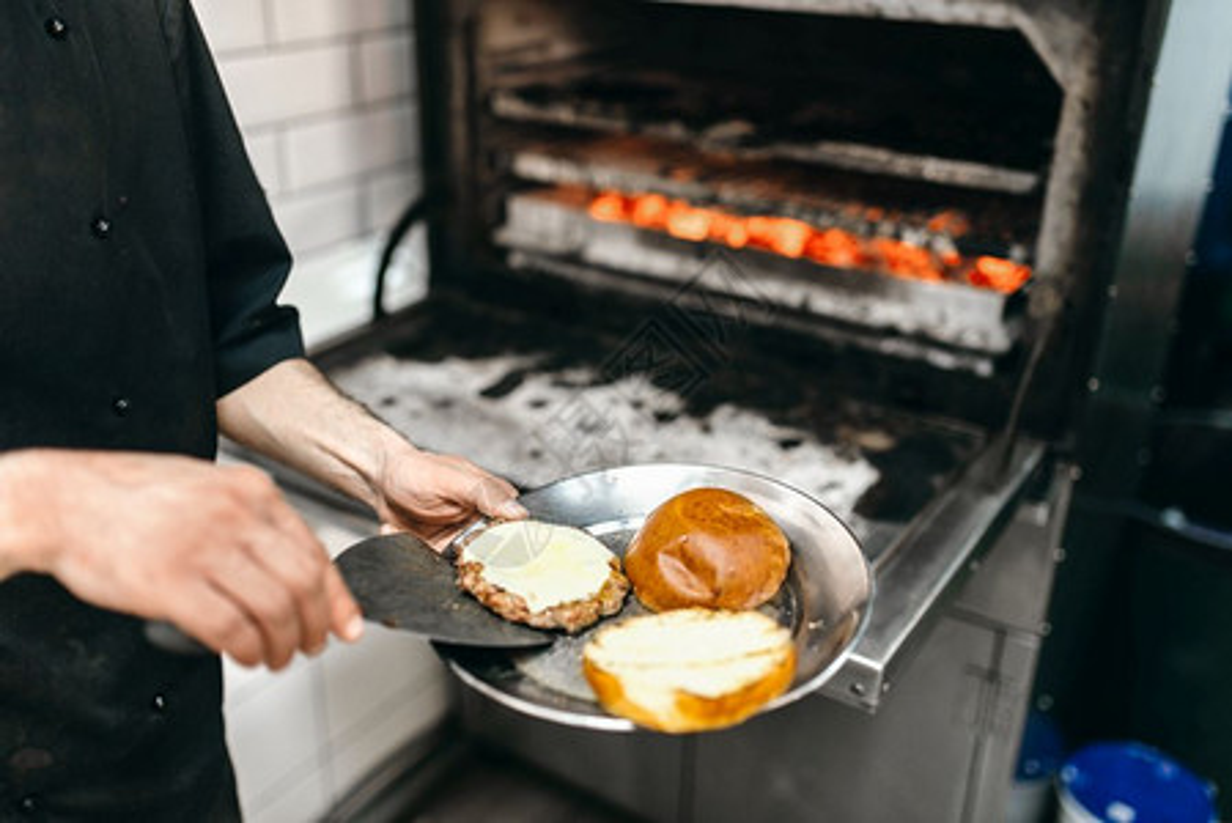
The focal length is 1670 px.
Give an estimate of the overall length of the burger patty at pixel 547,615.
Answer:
About 3.7 in
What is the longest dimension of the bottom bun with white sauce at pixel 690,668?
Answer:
About 4.5 in
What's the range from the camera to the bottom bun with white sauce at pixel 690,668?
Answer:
About 36.1 in
